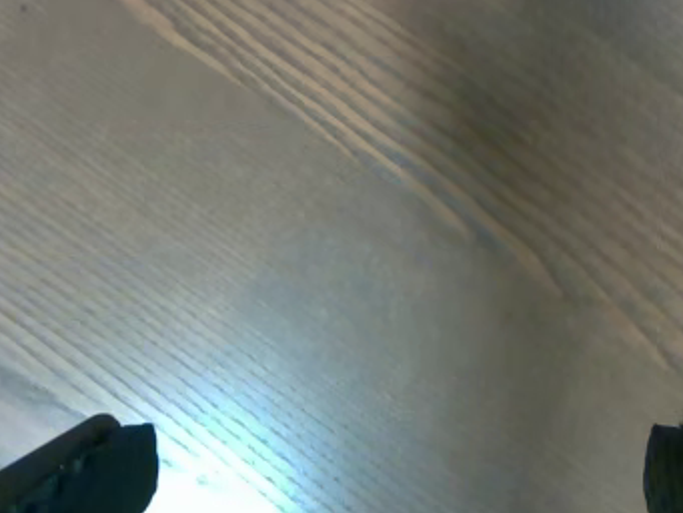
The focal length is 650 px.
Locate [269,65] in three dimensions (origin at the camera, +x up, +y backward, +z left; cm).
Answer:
(10.7, -36.5, 4.0)

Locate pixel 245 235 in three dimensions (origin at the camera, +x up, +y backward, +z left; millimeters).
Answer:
(12, -360, 51)

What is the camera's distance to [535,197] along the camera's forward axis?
0.360 m

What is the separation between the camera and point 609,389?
35.3 centimetres

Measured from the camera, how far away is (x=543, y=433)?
352 mm

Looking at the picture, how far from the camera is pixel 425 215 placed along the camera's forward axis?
36.0cm

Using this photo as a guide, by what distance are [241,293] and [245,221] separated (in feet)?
0.128

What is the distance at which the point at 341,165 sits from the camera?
14.24 inches

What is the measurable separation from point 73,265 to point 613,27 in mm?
333

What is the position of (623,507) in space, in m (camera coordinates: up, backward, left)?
(-0.138, -0.349, -0.155)

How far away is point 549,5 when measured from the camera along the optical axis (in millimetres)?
367

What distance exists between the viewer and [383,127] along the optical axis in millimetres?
363

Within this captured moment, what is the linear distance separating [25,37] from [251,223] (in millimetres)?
161

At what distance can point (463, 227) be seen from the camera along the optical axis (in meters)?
0.359

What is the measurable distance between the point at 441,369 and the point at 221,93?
0.194 meters

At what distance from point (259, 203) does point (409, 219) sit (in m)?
0.083

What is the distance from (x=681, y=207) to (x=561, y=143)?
0.080m

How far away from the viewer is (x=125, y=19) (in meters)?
0.368
